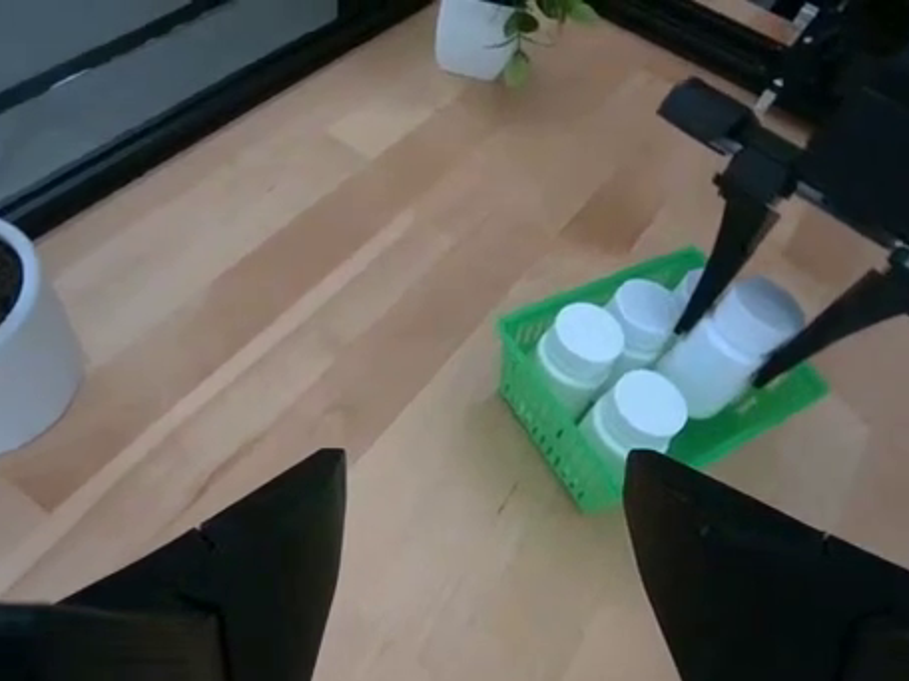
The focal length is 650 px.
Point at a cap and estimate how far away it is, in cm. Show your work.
Pixel: (756, 315)
Opposite edges: (730, 290), (782, 342)
Apparent size = √((782 - 730)² + (342 - 290)²) = 74 px
Actual size ≈ 3.3 cm
Depth = focal length · actual size / apparent size = 650 · 3.3 / 74 = 29.0 cm
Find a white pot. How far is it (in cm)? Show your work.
Pixel: (473, 56)
Opposite edges: (437, 40), (503, 40)
Apparent size = 503 - 437 = 66 px
Actual size ≈ 5.6 cm
Depth = focal length · actual size / apparent size = 650 · 5.6 / 66 = 55.2 cm
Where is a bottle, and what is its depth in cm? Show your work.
Pixel: (708, 365)
Opposite edges: (703, 319), (754, 370)
Apparent size = √((754 - 703)² + (370 - 319)²) = 72 px
Actual size ≈ 3.3 cm
Depth = focal length · actual size / apparent size = 650 · 3.3 / 72 = 29.8 cm
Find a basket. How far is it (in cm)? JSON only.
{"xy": [527, 319], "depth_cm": 34.2}
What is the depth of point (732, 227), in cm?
29.3
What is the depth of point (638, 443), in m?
0.299
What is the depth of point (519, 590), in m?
0.318
